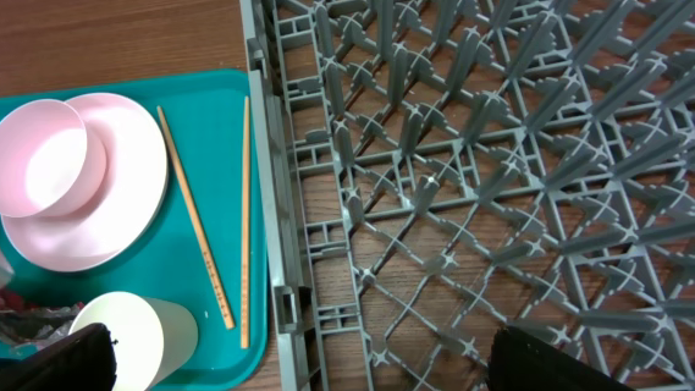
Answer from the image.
Hey, quick one: is the cup or the teal tray at (x=159, y=270) farther from the gripper's fingertips?
=> The teal tray.
In this shot, which object is farther from the gripper's fingertips, the bowl at (x=42, y=161) or the grey dish rack at (x=476, y=105)?
=> The bowl.
